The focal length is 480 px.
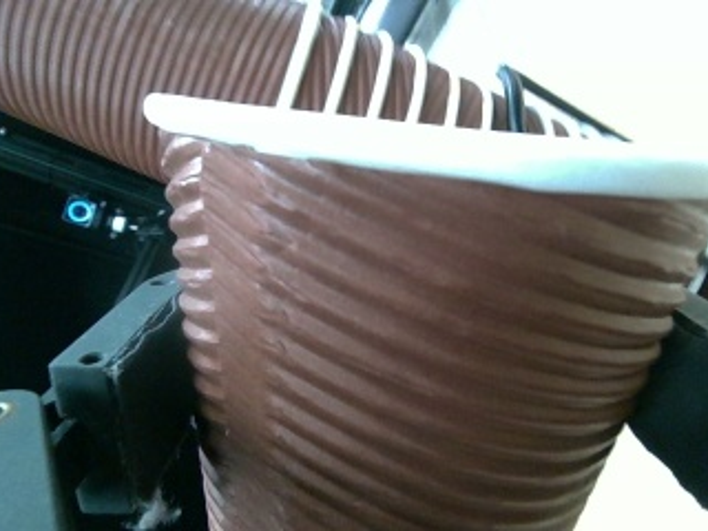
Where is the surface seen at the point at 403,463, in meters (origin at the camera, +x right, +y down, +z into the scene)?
(0.006, 0.025, 0.062)

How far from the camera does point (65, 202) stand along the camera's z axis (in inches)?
50.23

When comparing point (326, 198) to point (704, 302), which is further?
point (704, 302)

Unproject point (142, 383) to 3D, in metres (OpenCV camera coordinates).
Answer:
(-0.031, 0.017, 0.070)

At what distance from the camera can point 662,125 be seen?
271 mm

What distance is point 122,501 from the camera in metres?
0.070

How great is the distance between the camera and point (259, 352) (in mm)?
63

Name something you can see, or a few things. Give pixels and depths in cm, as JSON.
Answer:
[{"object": "ribbed wall", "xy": [414, 366], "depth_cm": 5.7}]

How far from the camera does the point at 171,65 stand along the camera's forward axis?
149 mm

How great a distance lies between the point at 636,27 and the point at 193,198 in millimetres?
369

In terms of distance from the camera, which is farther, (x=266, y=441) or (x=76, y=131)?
(x=76, y=131)

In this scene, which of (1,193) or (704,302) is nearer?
(704,302)

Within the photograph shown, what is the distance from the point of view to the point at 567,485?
69mm

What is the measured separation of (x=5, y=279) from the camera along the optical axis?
1242mm

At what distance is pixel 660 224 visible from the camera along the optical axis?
0.054 meters

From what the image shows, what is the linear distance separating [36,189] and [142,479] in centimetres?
144.8

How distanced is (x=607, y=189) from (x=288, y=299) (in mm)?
37

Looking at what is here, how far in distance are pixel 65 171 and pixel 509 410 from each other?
1.449 m
